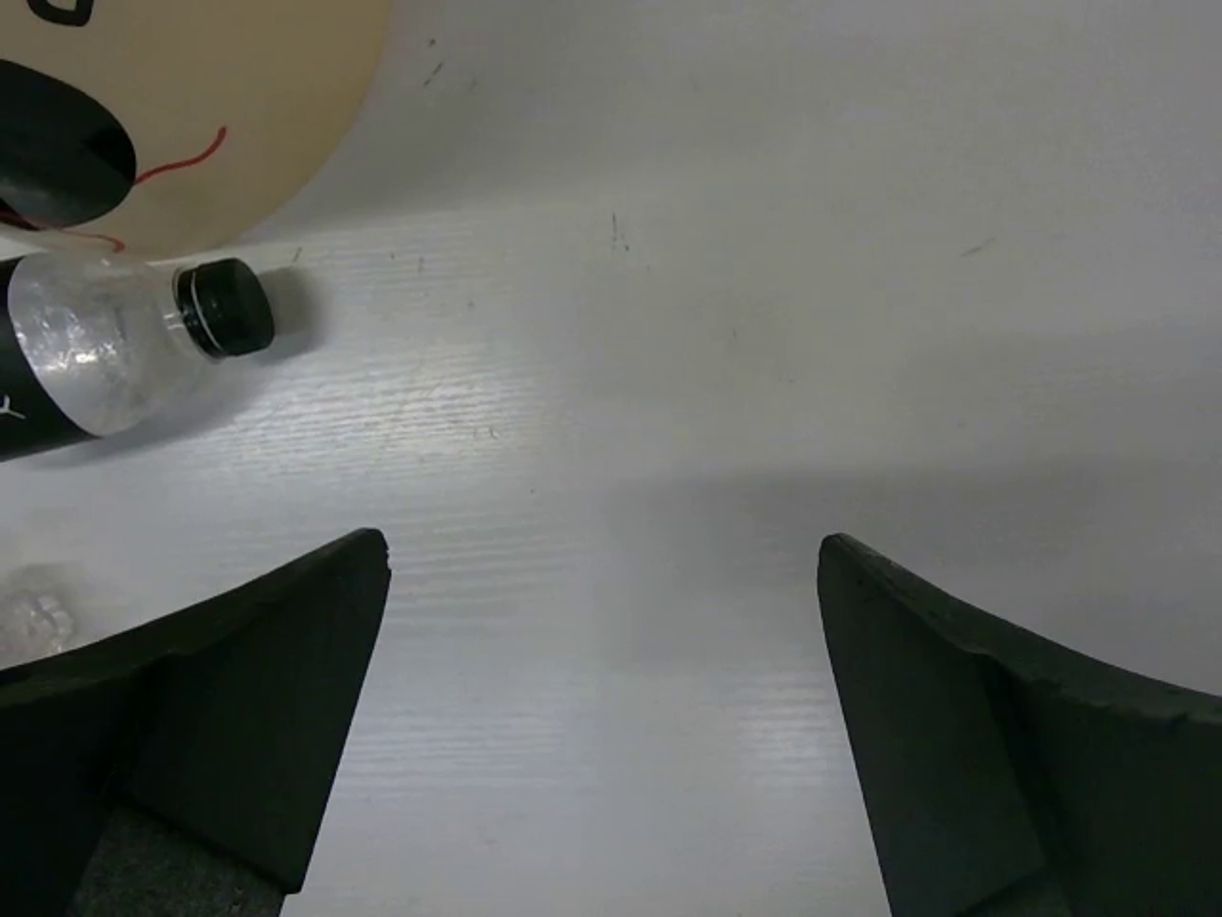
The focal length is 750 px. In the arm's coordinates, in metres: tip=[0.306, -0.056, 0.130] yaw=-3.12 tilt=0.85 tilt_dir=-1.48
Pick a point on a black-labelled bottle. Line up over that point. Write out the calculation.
Black-labelled bottle: pixel (107, 339)
Spot straight below the gripper: (642, 499)
Error right in the image: about -0.162 m
Error up in the image: about 0.053 m
Image right, in the arm's axes = (cos(yaw), sin(yaw)) = (cos(-3.12), sin(-3.12)) = (-1.000, -0.022)
Image up, in the arm's axes = (-sin(yaw), cos(yaw)) = (0.022, -1.000)
Move = error right * image right + error up * image up = -0.162 * (-1.000, -0.022) + 0.053 * (0.022, -1.000) = (0.163, -0.049) m
Goal = tip + move = (0.306, -0.056) + (0.163, -0.049) = (0.469, -0.105) m
Distance to move = sqrt(0.163^2 + (-0.049)^2) = 0.170 m
Lined up before moving (within 0.02 m)? 0.170 >= 0.02, so no
